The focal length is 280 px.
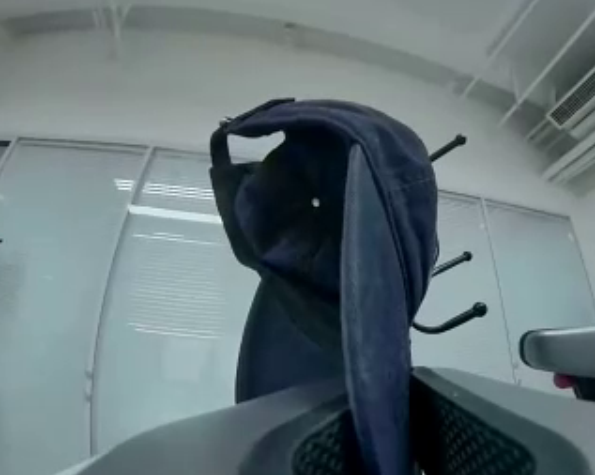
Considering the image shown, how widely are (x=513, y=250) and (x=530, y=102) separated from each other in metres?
1.462

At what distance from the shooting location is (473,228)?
5.302 feet

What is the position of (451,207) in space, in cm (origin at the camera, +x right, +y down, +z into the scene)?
(99.1, -20.0, 165.6)

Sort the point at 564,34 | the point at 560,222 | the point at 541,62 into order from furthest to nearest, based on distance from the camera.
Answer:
1. the point at 560,222
2. the point at 541,62
3. the point at 564,34

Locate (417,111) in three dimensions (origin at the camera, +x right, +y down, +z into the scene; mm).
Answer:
(871, -993, 1932)

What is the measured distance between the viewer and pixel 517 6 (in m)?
1.164

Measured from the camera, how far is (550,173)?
70.62 inches

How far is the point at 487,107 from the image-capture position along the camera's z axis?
2.040m

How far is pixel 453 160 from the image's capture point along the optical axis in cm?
179.9

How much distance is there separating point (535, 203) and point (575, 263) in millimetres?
654

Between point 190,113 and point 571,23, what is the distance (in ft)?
8.787

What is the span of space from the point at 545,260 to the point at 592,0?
6.493ft

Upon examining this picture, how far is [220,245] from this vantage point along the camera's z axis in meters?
1.481

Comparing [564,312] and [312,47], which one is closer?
[564,312]

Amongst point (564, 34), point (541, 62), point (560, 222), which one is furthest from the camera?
point (560, 222)

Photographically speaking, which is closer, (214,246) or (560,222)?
(214,246)

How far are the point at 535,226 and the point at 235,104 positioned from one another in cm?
239.0

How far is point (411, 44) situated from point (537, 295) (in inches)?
82.33

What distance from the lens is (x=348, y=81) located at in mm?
1971

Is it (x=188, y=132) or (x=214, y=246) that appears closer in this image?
(x=214, y=246)

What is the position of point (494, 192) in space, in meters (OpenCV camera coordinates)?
(1.443, -0.346, 1.743)

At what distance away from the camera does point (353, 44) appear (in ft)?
6.308

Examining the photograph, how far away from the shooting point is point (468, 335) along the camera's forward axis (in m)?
1.367
